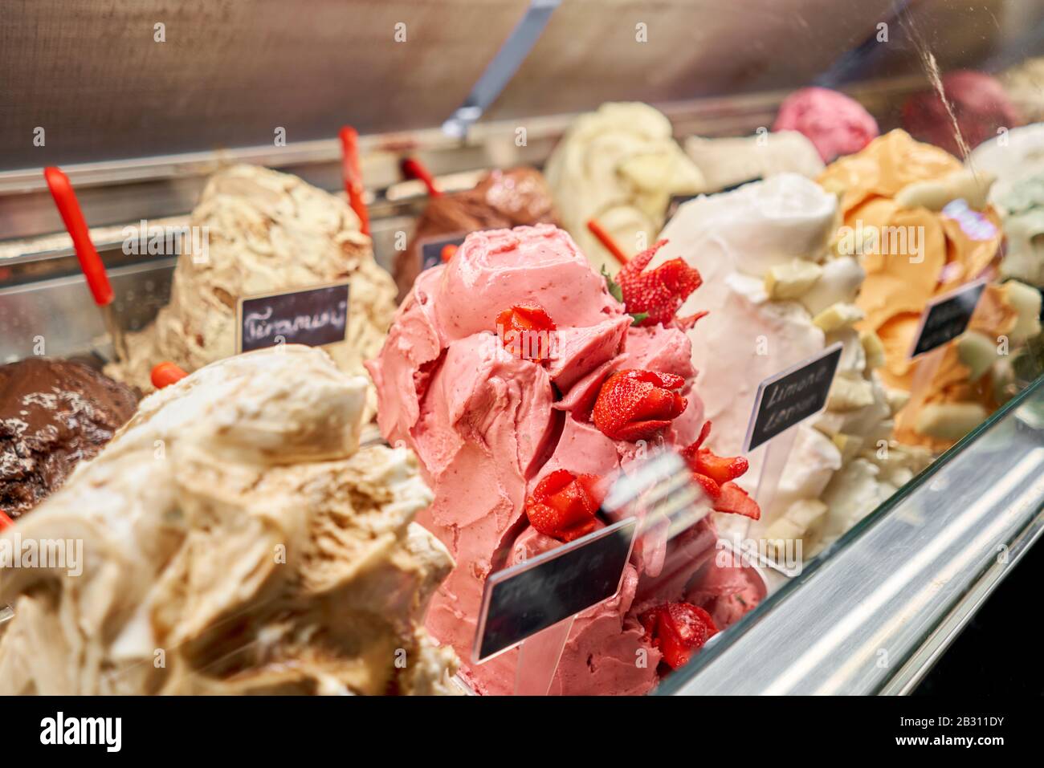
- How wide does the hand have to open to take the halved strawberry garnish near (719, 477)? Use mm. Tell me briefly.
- It's about 25mm across.
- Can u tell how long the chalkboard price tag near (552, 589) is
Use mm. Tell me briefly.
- 85mm.
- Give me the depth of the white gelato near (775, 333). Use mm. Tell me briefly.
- Looks like 742mm.
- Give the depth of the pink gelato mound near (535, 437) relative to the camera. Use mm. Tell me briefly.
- That's 587mm.
